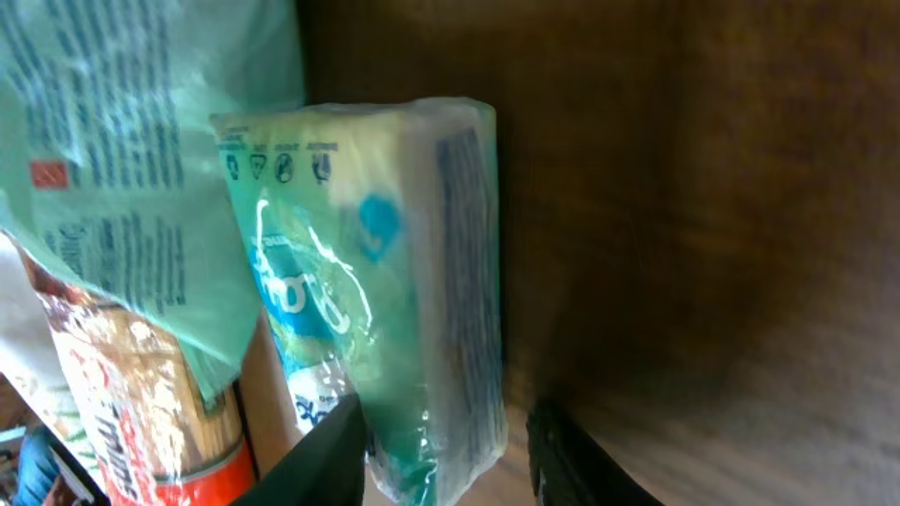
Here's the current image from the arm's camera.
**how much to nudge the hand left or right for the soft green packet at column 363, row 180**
1.2 cm to the left

